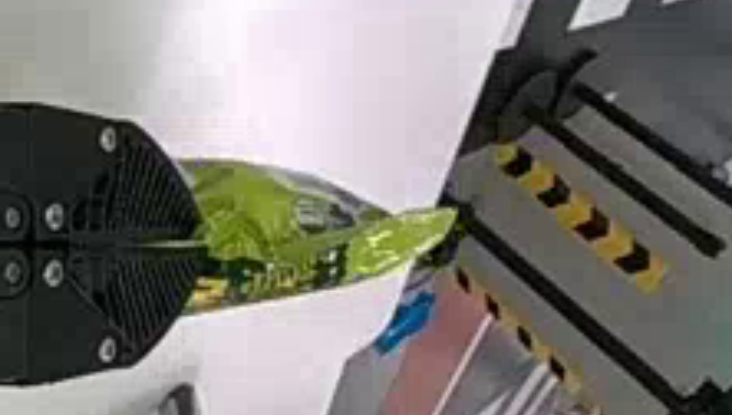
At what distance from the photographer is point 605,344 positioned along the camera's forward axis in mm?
1712

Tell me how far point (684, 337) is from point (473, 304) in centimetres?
156.4

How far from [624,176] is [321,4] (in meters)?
2.111

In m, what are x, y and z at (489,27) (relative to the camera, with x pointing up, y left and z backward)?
(0.164, -0.114, -0.657)

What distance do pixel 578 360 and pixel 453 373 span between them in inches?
83.36

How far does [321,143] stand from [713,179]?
7.853ft

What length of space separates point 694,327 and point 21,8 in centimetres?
244.6

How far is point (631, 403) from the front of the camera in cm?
263.5

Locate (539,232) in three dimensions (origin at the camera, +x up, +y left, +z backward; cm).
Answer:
(-9.7, -67.6, -274.2)

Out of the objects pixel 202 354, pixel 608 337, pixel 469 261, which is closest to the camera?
pixel 202 354

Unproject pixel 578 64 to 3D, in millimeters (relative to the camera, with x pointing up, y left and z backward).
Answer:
(570, -848, -2816)

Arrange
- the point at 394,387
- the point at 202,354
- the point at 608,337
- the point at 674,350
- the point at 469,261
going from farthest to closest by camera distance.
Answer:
the point at 394,387 → the point at 469,261 → the point at 674,350 → the point at 608,337 → the point at 202,354

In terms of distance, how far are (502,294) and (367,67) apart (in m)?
2.498

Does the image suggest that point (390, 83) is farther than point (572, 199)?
No

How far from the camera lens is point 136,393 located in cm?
65.5

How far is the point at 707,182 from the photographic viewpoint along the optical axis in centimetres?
258.4

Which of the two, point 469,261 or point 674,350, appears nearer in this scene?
point 674,350

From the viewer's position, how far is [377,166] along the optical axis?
2.242 ft

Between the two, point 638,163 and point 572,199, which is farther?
point 638,163

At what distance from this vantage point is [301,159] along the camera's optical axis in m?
0.595

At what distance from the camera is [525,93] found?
2579 millimetres

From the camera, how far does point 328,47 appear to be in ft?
1.726

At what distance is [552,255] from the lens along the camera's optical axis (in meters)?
2.724
